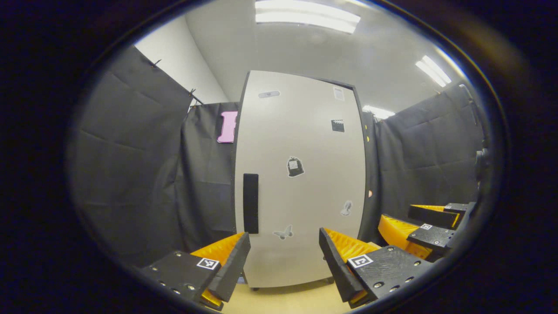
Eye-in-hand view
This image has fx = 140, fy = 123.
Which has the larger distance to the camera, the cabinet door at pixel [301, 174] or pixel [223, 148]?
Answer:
Pixel [223, 148]
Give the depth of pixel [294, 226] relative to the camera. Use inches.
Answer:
12.9 inches
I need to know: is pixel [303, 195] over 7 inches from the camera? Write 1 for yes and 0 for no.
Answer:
1
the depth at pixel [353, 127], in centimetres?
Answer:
39.3 centimetres
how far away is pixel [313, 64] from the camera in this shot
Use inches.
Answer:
63.6 inches
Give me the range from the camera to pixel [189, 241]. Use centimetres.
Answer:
74.0 centimetres
